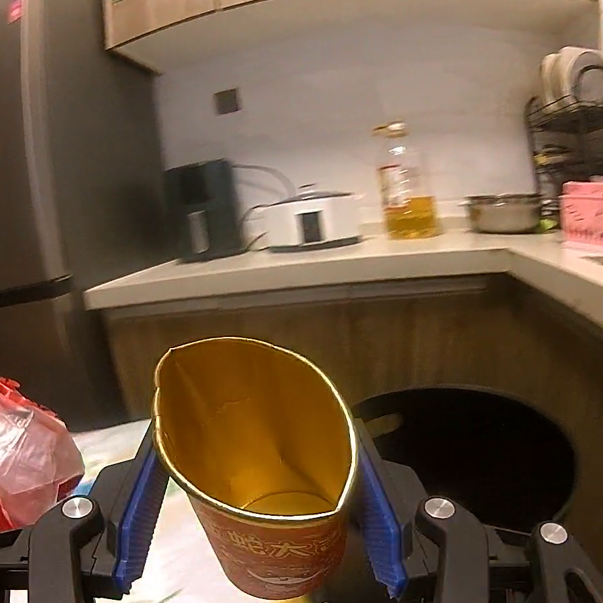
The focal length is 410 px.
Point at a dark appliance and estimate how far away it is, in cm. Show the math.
Position in the image: (202, 195)
Endpoints: (171, 216), (239, 205)
Span in the image = √((239 - 171)² + (216 - 205)²) = 69 px
Actual span ≈ 21.1 cm
Distance = focal length × actual span / span in the image = 410 × 21.1 / 69 = 125.4 cm
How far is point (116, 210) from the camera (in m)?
1.102
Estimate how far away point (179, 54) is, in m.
1.135
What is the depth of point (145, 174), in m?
1.263
